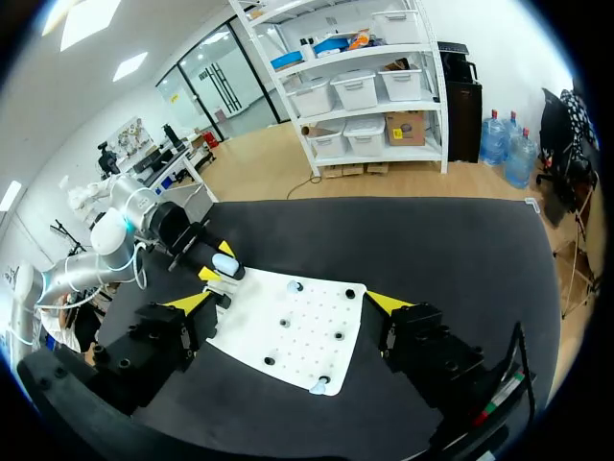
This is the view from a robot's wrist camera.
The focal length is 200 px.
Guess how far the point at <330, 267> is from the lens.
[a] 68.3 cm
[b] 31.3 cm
b

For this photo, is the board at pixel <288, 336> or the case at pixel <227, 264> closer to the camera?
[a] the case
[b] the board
b

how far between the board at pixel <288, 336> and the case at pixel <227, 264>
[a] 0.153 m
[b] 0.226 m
a

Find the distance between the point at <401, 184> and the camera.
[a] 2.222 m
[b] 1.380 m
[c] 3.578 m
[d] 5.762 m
b

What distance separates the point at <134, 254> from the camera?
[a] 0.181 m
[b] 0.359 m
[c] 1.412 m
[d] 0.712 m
b

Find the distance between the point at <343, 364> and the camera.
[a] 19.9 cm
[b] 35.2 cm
a

